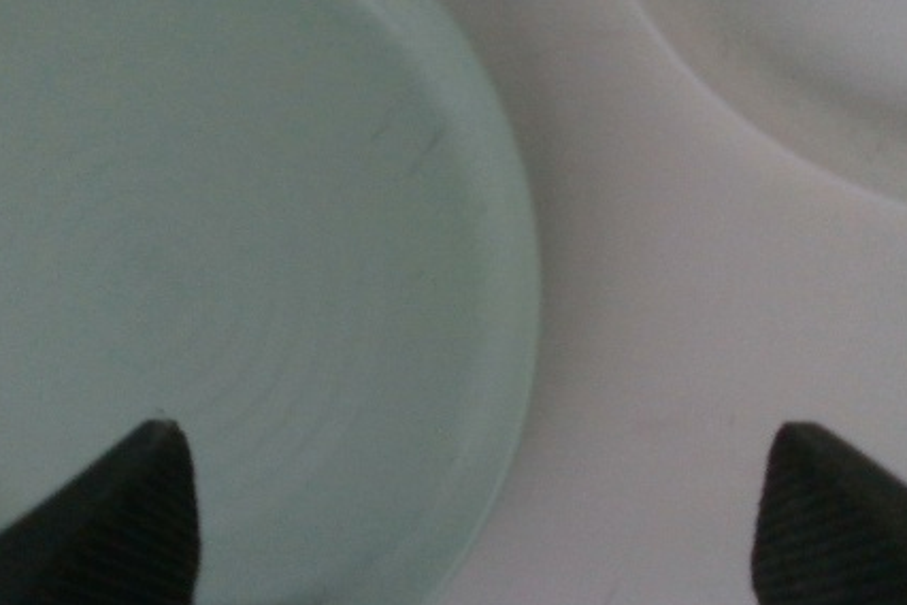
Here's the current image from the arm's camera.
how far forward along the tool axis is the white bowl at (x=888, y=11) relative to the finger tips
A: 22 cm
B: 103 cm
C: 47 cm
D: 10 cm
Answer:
D
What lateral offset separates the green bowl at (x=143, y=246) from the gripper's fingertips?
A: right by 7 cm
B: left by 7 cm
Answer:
B
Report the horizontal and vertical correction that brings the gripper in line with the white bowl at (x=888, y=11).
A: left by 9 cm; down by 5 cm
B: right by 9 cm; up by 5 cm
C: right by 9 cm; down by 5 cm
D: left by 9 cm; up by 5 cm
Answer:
B
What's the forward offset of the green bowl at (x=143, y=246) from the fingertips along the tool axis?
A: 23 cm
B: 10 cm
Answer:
B
